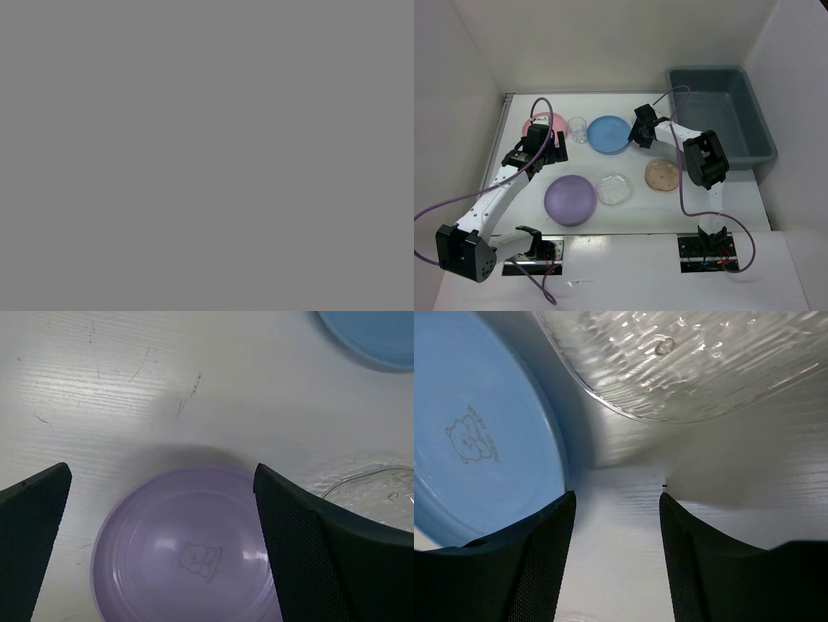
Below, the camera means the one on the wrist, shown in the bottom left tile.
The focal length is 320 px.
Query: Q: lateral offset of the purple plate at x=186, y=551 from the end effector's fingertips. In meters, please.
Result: Just about 0.018 m to the right.
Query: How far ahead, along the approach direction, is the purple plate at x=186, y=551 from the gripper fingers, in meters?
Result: The purple plate at x=186, y=551 is 0.024 m ahead.
